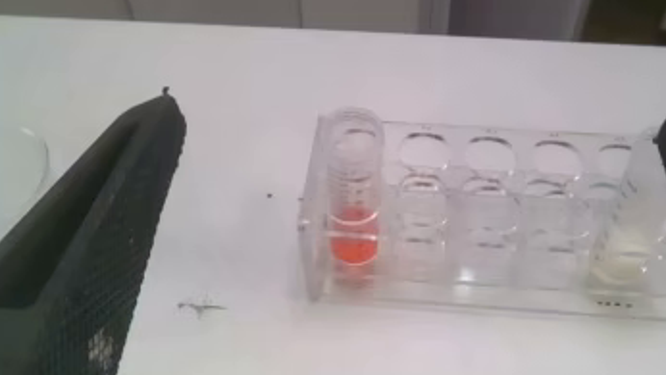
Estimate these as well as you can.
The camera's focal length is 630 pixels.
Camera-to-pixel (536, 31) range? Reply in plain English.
Looks like 1.187 m.
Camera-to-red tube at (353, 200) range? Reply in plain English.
Looks like 0.339 m.
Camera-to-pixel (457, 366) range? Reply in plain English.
Looks like 0.338 m.
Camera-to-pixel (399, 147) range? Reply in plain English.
Looks like 0.354 m.
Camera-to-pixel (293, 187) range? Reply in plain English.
Looks like 0.415 m.
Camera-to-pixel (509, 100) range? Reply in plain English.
Looks like 0.455 m.
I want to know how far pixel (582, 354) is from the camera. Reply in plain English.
It's 0.337 m away.
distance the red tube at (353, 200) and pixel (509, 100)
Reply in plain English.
Just about 0.182 m.
